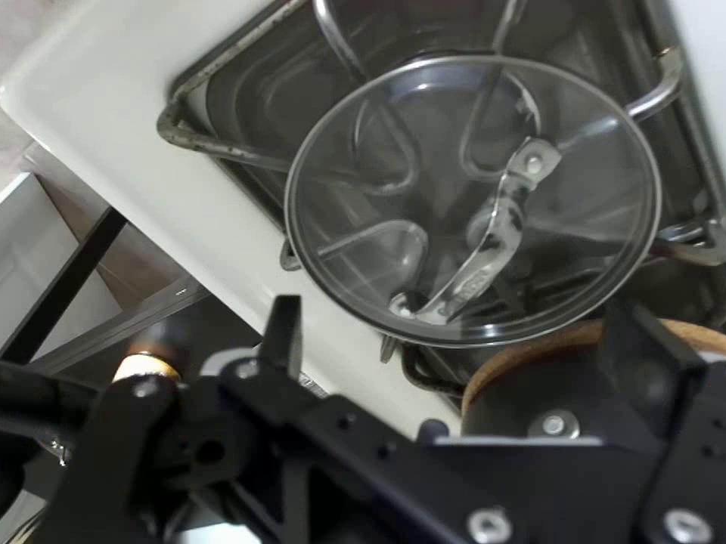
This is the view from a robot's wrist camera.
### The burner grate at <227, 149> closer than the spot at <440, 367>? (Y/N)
Y

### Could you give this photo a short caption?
A robot gripper hovers near a glass lid resting on a gas stove.

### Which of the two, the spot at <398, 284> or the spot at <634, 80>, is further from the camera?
spot at <398, 284>

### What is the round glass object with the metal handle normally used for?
It is normally used to cover a pot or pan while cooking.

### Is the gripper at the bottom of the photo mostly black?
Yes, mostly black.

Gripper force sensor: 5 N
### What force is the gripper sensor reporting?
The gripper force sensor reports 5 N.

